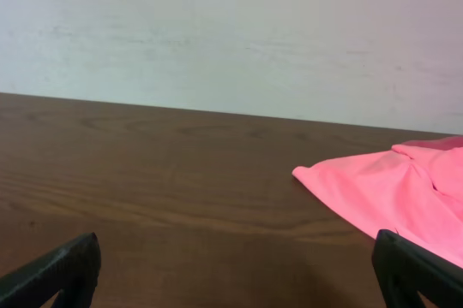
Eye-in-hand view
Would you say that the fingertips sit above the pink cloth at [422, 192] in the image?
no
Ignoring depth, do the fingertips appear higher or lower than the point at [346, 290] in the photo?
higher
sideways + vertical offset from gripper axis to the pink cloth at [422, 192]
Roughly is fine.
right by 25 cm, down by 13 cm
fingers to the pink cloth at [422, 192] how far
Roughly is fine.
38 cm
